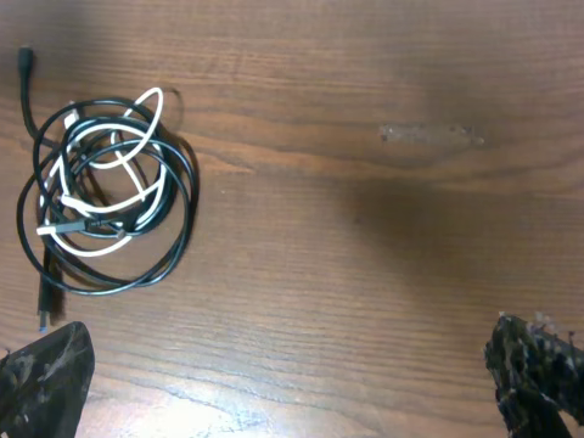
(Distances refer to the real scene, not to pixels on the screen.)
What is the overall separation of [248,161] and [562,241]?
24.3cm

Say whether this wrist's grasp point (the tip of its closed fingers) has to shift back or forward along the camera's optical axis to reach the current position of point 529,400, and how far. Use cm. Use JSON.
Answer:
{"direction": "back", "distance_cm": 1.9}

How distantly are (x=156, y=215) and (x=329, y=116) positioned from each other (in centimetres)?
16.0

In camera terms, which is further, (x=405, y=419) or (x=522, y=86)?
(x=522, y=86)

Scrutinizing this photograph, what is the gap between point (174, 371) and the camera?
0.281 m

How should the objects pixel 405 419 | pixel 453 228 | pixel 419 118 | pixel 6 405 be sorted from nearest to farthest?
pixel 6 405 < pixel 405 419 < pixel 453 228 < pixel 419 118

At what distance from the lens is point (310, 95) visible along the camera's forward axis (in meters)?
0.332

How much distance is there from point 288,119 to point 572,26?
0.833 feet

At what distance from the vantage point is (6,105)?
1.129 feet

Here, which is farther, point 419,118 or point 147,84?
point 147,84

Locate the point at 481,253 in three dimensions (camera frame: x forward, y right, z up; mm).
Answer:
(292, 139, -25)

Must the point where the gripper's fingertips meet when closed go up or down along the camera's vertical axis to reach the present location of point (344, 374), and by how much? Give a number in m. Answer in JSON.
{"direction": "down", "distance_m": 0.074}

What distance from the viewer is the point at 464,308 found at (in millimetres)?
283

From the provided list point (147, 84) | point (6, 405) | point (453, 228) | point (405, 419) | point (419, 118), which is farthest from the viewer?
point (147, 84)

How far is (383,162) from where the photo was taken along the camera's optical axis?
1.028ft

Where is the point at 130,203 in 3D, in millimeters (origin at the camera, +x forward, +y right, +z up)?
(294, -121, 11)

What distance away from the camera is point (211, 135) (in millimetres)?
327

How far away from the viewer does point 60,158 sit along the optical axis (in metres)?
0.318

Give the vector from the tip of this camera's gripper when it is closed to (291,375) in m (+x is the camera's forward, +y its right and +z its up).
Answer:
(0.182, 0.002, -0.075)

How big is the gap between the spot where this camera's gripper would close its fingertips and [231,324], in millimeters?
202

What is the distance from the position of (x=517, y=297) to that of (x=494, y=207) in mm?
67

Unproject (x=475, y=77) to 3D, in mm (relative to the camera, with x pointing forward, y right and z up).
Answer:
(329, 152, 117)

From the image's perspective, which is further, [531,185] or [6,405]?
[531,185]

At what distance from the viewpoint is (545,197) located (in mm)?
301

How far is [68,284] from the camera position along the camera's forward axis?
301mm

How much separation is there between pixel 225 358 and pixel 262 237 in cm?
9.1

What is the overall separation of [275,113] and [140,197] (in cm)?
12.8
